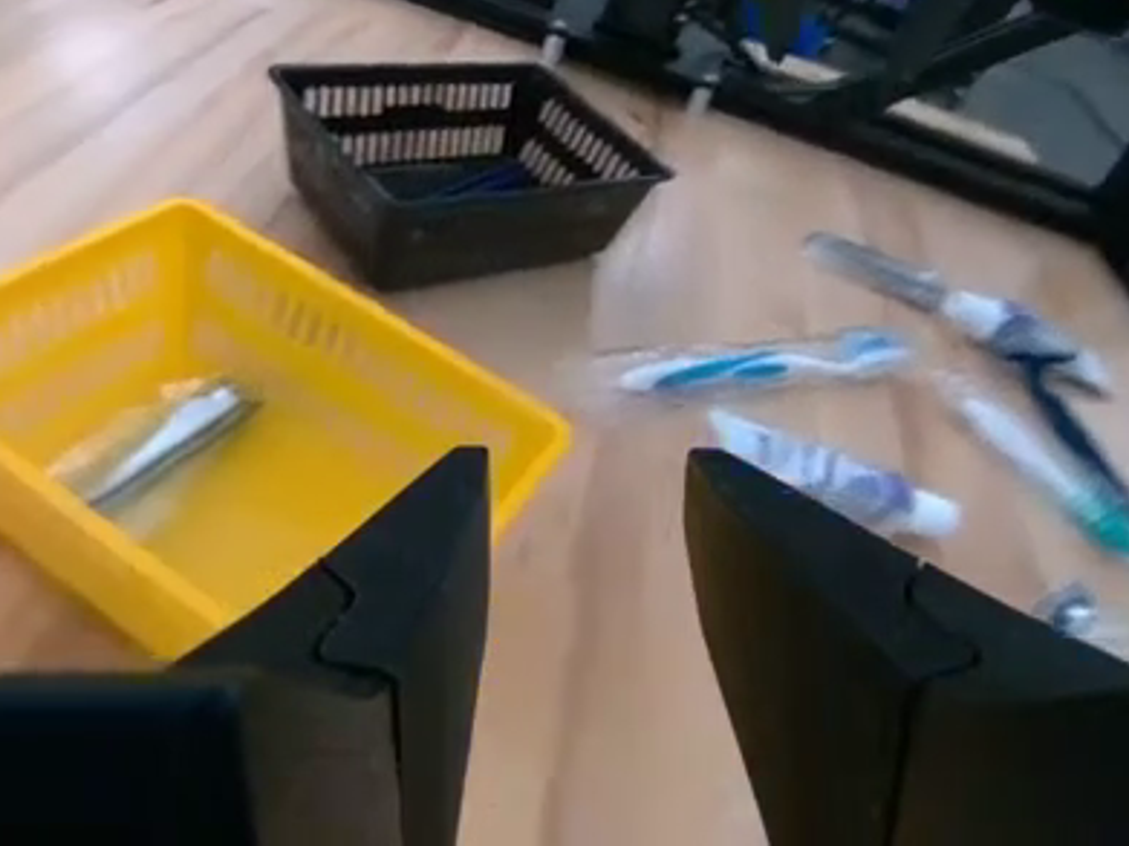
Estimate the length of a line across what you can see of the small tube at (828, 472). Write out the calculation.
True span: about 10.1 cm
Opposite edges: (709, 413), (949, 533)
Apparent span = sqrt((949 - 709)^2 + (533 - 413)^2) = 268 px
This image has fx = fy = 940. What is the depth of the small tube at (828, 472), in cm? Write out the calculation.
Distance = focal length * true span / apparent span = 940 * 10.1 / 268 = 35.4 cm
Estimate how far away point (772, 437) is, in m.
0.362
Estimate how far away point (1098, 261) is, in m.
0.646
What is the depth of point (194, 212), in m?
0.303
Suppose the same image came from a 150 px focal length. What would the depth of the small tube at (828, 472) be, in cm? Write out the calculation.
Distance = focal length * true span / apparent span = 150 * 10.1 / 268 = 5.7 cm
